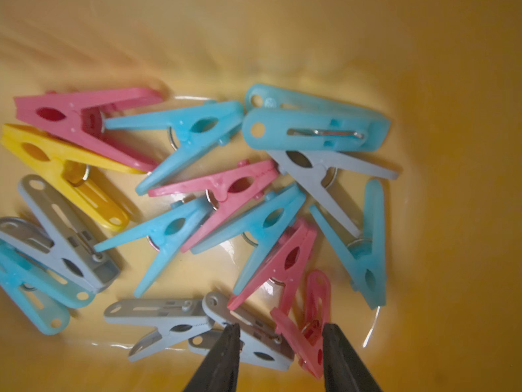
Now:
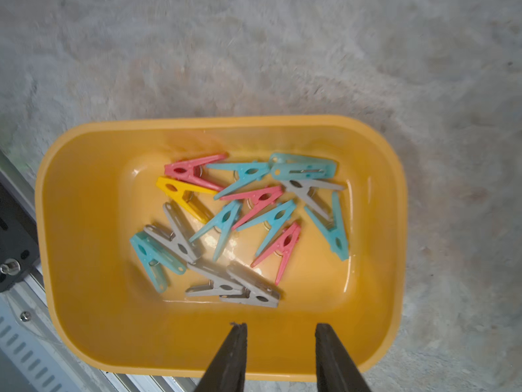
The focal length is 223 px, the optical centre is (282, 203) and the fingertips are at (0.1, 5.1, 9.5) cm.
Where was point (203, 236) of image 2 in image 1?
[124, 247]
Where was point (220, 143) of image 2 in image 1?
[128, 49]
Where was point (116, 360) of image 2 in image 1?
out of view
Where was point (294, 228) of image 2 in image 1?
[304, 235]
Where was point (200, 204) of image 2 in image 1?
[109, 186]
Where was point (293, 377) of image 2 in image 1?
out of view
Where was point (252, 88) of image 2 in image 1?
out of view
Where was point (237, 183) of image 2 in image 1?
[180, 155]
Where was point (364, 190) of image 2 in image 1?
[434, 181]
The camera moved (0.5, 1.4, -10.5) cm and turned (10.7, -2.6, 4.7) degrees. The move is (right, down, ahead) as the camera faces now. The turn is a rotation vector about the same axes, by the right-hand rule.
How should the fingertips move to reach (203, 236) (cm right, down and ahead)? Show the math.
Same point in image 1: (124, 247)
Lens distortion: small
Without the rotation = (124, 247) rotated by (-10.7, 2.6, -4.7) degrees = (136, 303)
Disparity in x = 136 - 203 = -67 px
Pixels from centre = 136 - 282 = -146 px
Depth = (focal length · move right - pixels from centre · move ahead) / disparity = (223 · 0.5 - (-146) · (-10.5)) / (-67) = (111.5 - 1533) / (-67) = -1421.5 / (-67) = 21.2 cm
Right of the camera ≈ -7.4 cm
Down from the camera ≈ 2.9 cm
Offset = (right, down, depth) - fingertips = (-7.4, 2.9, 21.2) - (0.1, 5.1, 9.5) = (-7.5, -2.2, 11.7) cm
Between the fingers? no
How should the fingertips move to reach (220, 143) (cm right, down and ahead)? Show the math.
Same point in image 1: (128, 49)
Lens distortion: small
Without the rotation = (128, 49) rotated by (-10.7, 2.6, -4.7) degrees = (147, 118)
Disparity in x = 147 - 220 = -73 px
Pixels from centre = 147 - 282 = -135 px
Depth = (focal length · move right - pixels from centre · move ahead) / disparity = (223 · 0.5 - (-135) · (-10.5)) / (-73) = (111.5 - 1417.5) / (-73) = -1306 / (-73) = 17.9 cm
Right of the camera ≈ -5.0 cm
Down from the camera ≈ -4.5 cm
Offset = (right, down, depth) - fingertips = (-5.0, -4.5, 17.9) - (0.1, 5.1, 9.5) = (-5.1, -9.6, 8.4) cm
Between the fingers? no
